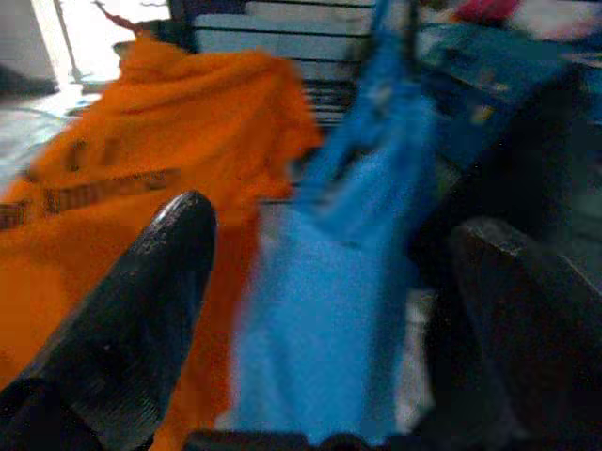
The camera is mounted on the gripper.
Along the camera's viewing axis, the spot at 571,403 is six centimetres out.
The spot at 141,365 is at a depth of six centimetres.
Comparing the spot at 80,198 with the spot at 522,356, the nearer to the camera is the spot at 522,356.
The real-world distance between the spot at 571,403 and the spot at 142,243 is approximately eight centimetres.
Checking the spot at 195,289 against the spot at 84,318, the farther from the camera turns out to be the spot at 195,289.
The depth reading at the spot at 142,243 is eight centimetres.
